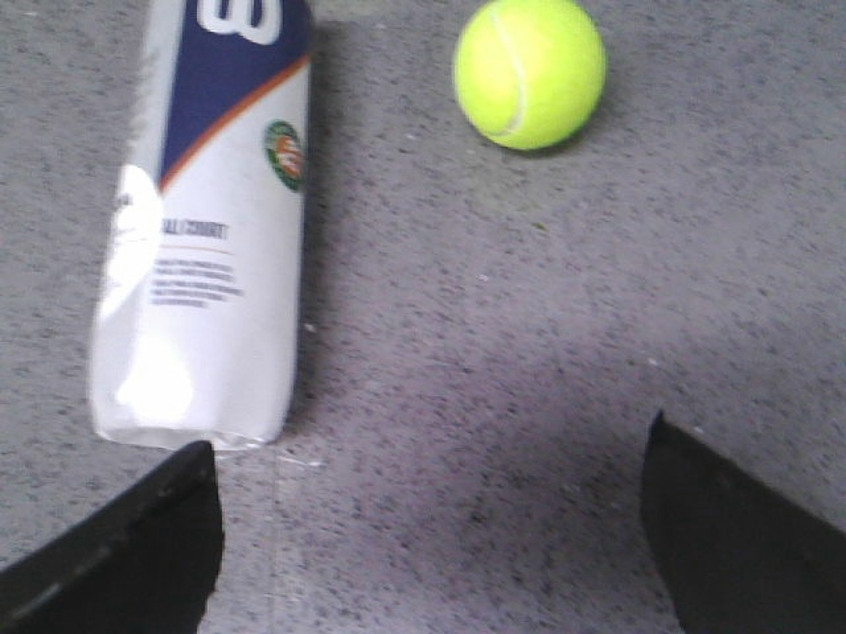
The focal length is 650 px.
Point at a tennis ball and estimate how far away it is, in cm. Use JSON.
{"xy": [530, 56], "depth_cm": 27.0}
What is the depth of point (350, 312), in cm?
29.9
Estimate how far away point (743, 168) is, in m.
0.309
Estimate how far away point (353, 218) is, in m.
0.316
